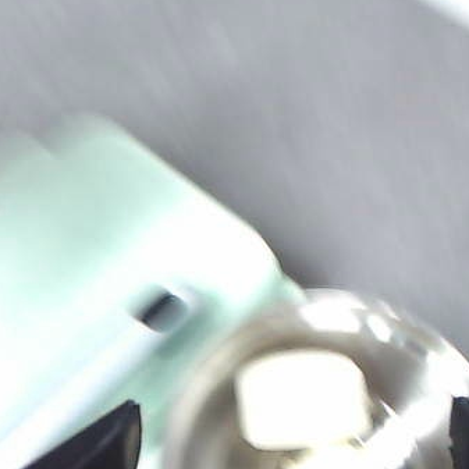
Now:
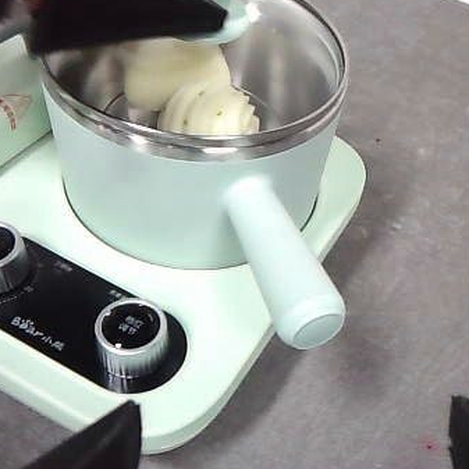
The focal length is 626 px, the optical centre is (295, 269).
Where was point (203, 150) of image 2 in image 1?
out of view
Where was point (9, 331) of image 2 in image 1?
out of view
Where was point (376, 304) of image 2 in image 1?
out of view
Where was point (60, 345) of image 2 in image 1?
out of view
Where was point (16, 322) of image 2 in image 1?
out of view
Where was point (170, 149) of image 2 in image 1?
out of view
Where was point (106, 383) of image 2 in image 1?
out of view
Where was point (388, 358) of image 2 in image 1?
out of view
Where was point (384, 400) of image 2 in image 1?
out of view
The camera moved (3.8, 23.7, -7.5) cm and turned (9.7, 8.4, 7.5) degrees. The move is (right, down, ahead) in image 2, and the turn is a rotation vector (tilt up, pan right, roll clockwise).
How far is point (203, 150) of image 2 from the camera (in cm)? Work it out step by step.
In image 1: out of view, so can't triangulate
Depth ~ 28.1 cm
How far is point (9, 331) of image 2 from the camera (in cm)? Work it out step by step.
In image 1: out of view, so can't triangulate
Depth ~ 30.1 cm
